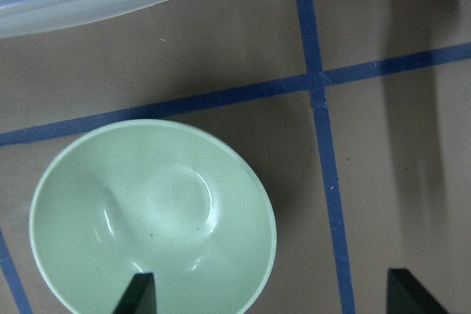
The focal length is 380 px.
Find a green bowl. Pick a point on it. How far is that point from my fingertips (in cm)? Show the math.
Where the fingertips would meet: at (268, 279), depth ≈ 16.0 cm
Green bowl: at (144, 195), depth ≈ 25.7 cm
Forward = object depth − fingertip depth = 25.7 − 16.0 = 9.7 cm
Right of the fingertips ≈ -7.6 cm
Down from the fingertips ≈ -2.1 cm
Distance = √(forward² + right² + down²) = √(9.7² + (-7.6)² + (-2.1)²) = 12.5 cm
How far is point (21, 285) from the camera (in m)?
0.280
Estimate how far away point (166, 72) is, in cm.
24.1
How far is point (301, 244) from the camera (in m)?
0.270
